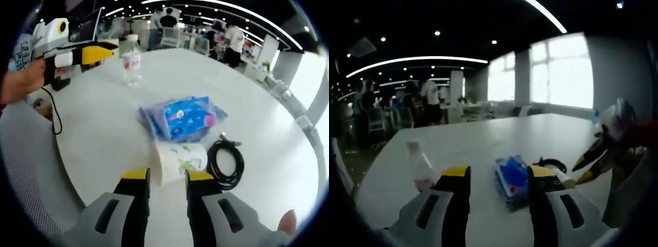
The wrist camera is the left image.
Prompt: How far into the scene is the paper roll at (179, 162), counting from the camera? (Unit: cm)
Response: 13.8

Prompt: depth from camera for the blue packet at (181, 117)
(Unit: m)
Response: 0.234

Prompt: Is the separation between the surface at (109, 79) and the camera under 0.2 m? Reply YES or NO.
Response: NO.

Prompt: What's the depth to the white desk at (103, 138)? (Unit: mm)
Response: 208

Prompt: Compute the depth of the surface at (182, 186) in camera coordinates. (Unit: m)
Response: 0.168

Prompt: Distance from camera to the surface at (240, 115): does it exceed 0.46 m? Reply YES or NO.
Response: NO.

